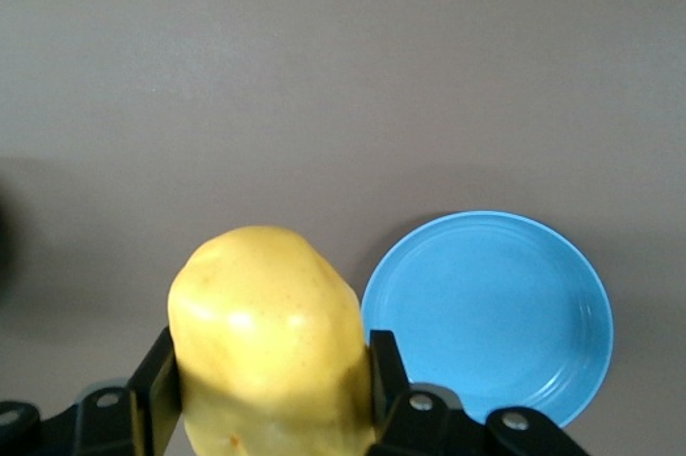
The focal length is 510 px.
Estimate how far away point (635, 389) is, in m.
0.41
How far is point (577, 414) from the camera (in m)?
0.40
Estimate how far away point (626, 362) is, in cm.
41.5
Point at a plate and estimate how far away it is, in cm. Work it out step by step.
Location: (493, 305)
Edge pixels: (388, 251), (604, 377)
Size in the image = sqrt((604 - 388)^2 + (377 - 251)^2) = 250 px
Actual size: about 19.3 cm
Distance = focal length * actual size / size in the image = 510 * 19.3 / 250 = 39.4 cm
